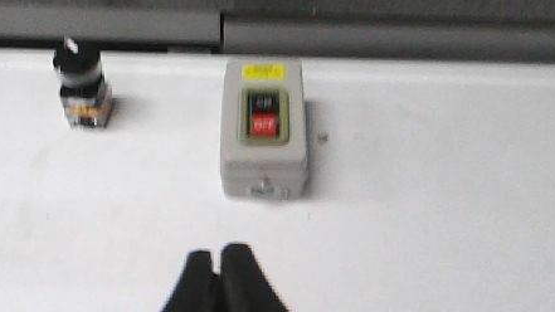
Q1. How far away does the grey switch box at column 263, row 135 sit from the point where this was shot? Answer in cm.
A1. Estimated at 41.1cm.

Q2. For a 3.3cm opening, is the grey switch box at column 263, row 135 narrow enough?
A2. No

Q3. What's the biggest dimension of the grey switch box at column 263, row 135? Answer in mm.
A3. Roughly 103mm at its longest.

